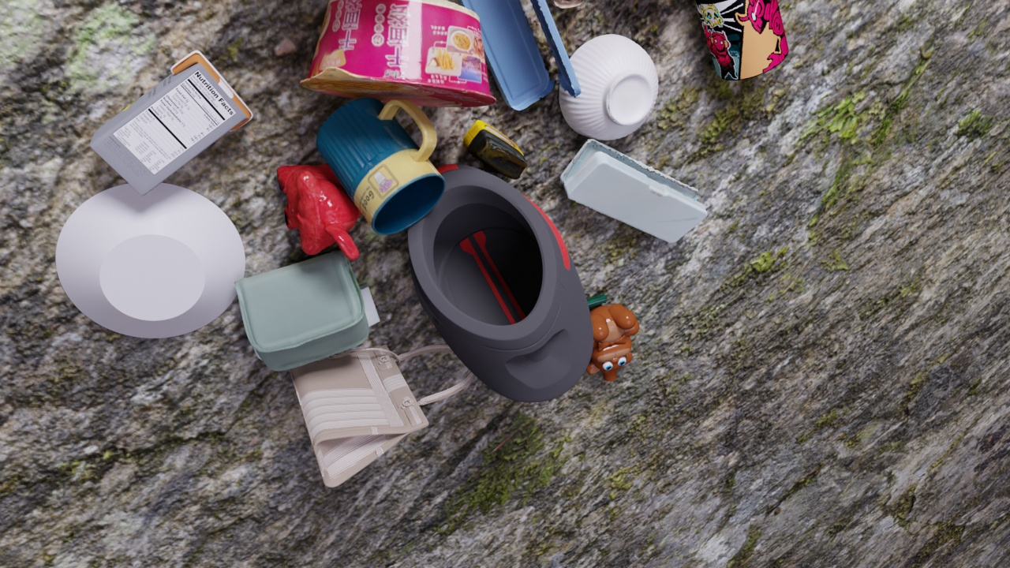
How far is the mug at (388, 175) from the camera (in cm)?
68.4
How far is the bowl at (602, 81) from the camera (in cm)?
81.1
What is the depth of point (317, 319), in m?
0.811
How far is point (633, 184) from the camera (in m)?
0.852
